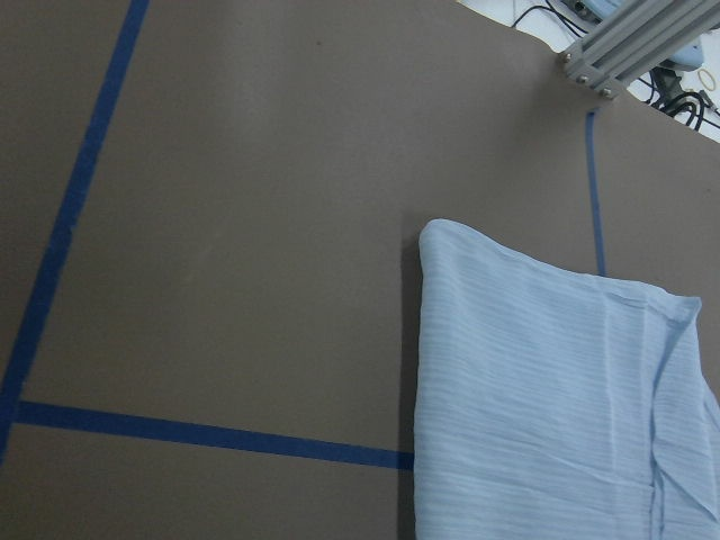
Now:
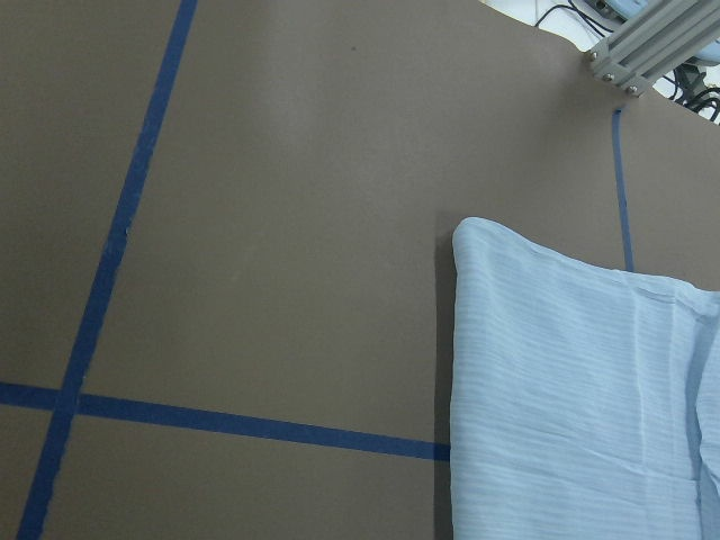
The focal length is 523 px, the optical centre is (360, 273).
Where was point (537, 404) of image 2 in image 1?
[504, 411]
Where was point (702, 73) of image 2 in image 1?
[678, 77]
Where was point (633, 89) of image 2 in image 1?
[607, 91]
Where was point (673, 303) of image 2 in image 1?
[644, 308]
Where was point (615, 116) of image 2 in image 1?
[589, 118]
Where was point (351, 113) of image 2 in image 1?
[317, 110]
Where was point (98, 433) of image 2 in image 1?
[35, 444]
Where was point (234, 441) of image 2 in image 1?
[183, 452]
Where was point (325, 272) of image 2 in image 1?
[286, 275]
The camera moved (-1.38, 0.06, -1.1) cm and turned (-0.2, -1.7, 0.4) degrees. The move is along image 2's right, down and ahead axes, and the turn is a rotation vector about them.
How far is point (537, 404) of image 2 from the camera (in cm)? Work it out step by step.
In image 1: (504, 411)
Lens distortion: small
Without the rotation = (504, 411) rotated by (0.2, 1.7, -0.4) degrees = (522, 409)
Disparity in x = 522 − 537 = -15 px
Pixels from centre = 522 − 360 = 162 px
Depth = (focal length × move right − pixels from centre × move ahead) / disparity = (523 × (-1.38) − 162 × (-1.1)) / (-15) = (-721.74 − (-178.2)) / (-15) = -543.54 / (-15) = 36.2 cm
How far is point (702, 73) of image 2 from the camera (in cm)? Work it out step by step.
In image 1: (678, 77)
Lens distortion: small
Without the rotation = (678, 77) rotated by (0.2, 1.7, -0.4) degrees = (699, 69)
Disparity in y = 69 − 73 = -4 px, too small to triangulate
Depth ≈ 79.9 cm
